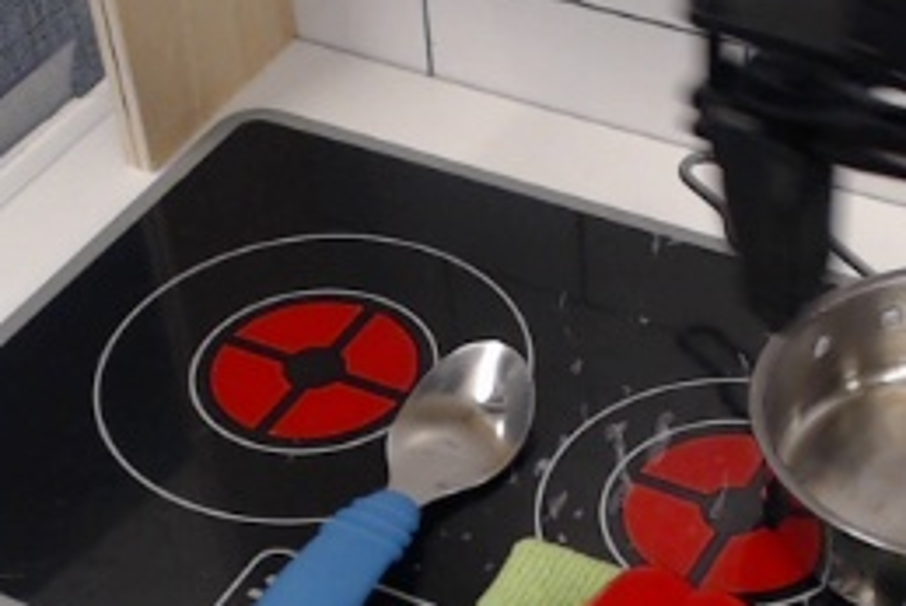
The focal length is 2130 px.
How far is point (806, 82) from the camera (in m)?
0.412
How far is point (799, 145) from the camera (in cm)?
40.7
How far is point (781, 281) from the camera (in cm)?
42.7
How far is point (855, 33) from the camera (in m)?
0.383
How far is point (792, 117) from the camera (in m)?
0.405
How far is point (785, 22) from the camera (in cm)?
39.4
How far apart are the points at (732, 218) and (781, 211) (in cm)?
1.0
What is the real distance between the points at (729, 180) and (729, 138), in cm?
1.0
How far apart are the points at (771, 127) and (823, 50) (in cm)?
1.9
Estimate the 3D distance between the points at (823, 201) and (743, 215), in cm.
2.6
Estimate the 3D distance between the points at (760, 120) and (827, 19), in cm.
2.2
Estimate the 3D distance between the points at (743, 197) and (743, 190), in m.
0.002
